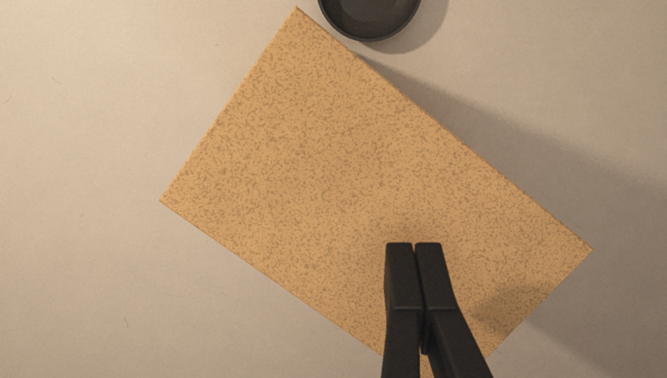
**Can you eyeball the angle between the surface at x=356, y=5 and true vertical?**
90 degrees.

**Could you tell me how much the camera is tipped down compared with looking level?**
75 degrees.

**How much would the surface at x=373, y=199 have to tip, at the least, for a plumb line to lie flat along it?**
90 degrees.

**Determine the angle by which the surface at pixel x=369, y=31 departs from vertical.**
50 degrees.

